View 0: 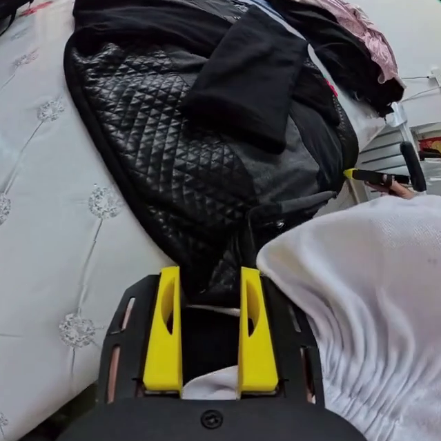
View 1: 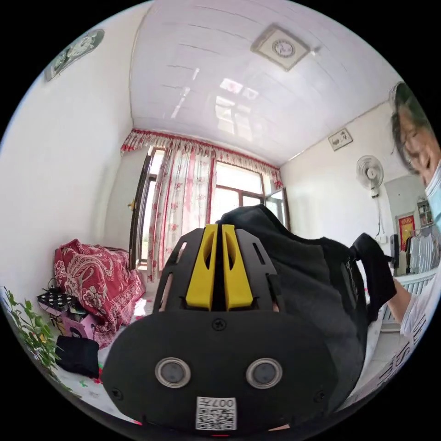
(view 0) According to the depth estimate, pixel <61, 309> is 13 cm from the camera.
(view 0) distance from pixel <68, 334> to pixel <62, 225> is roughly 11 cm
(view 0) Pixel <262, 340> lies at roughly 7 cm from the camera.
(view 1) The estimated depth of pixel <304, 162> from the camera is 259 cm.
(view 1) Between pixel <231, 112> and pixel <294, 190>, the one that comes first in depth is pixel <231, 112>.
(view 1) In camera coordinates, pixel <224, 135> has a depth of 251 cm.
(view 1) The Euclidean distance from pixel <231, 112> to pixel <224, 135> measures 63 cm.
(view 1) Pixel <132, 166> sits 191 cm from the camera.
